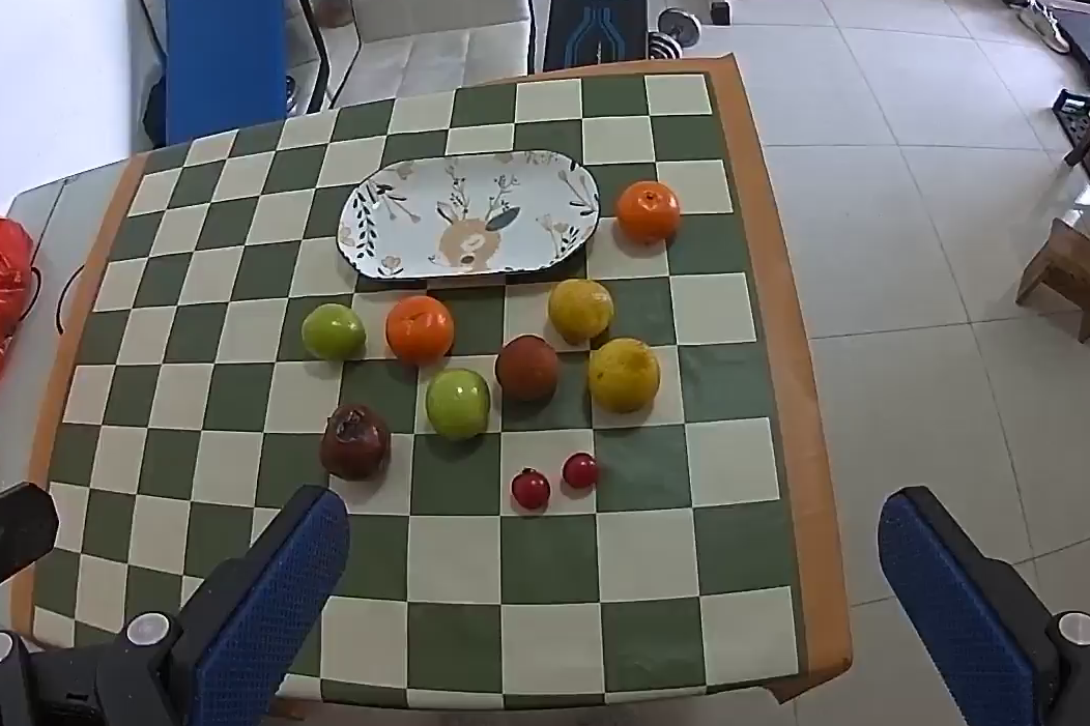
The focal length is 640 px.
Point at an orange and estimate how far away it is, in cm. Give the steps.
Pixel: (419, 326)
Endpoints: (420, 293), (420, 364)
Size in pixels = 364 - 293 = 71 px
Real size ≈ 6.3 cm
Distance from the camera = focal length * real size / size in pixels = 640 * 6.3 / 71 = 56.8 cm
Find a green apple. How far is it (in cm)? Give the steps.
Pixel: (459, 397)
Endpoints: (457, 369), (457, 439)
Size in pixels = 439 - 369 = 70 px
Real size ≈ 5.9 cm
Distance from the camera = focal length * real size / size in pixels = 640 * 5.9 / 70 = 53.9 cm
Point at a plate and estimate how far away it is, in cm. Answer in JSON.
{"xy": [499, 209], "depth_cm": 64.8}
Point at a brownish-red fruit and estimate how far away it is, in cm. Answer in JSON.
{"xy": [355, 443], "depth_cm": 47.5}
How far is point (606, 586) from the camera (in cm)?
47.0
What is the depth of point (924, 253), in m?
1.482
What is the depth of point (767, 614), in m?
0.455
